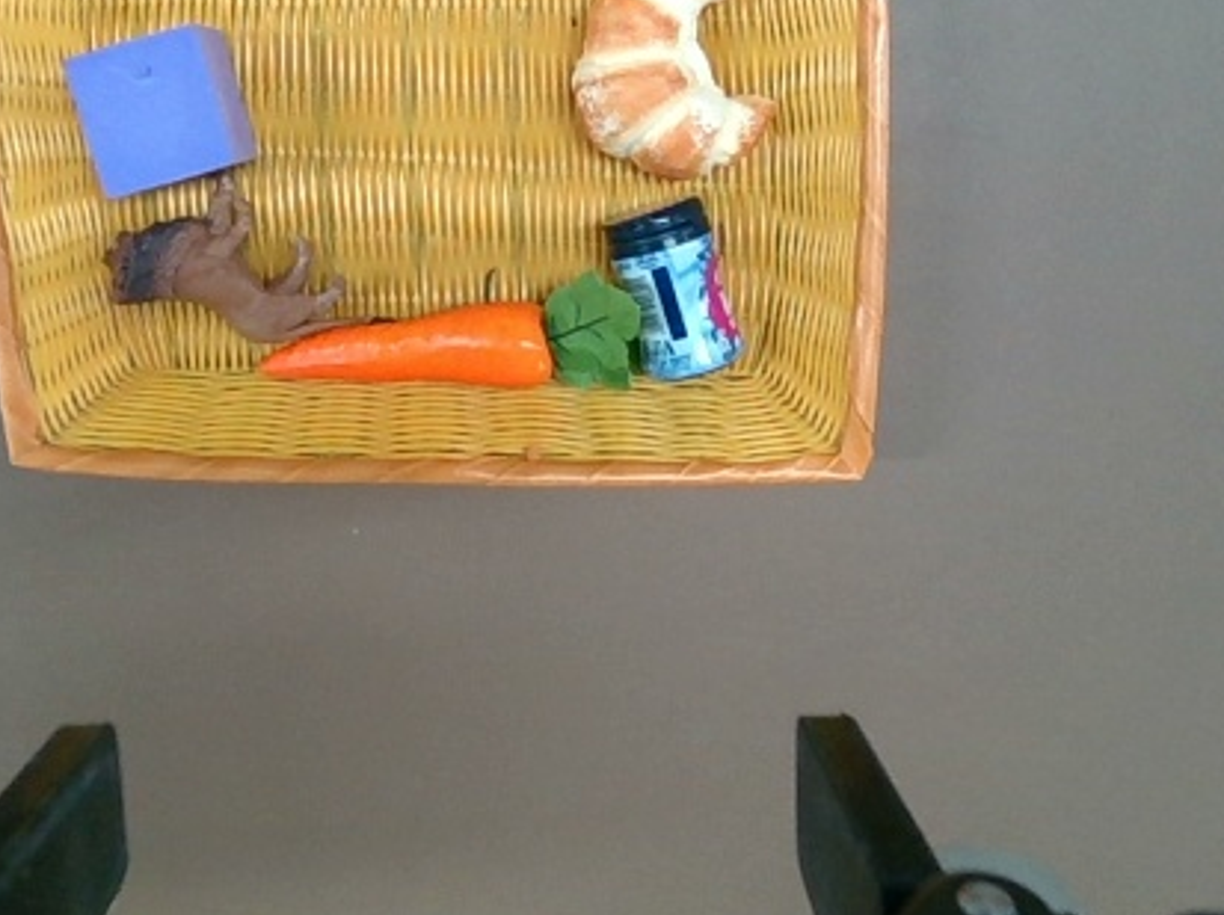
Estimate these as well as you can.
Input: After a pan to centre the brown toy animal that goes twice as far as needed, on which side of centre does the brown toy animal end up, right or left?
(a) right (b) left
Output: a
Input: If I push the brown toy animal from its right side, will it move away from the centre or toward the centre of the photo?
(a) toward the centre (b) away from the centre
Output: b
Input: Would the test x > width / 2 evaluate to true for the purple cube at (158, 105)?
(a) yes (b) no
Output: b
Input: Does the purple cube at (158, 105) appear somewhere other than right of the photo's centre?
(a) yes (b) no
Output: a
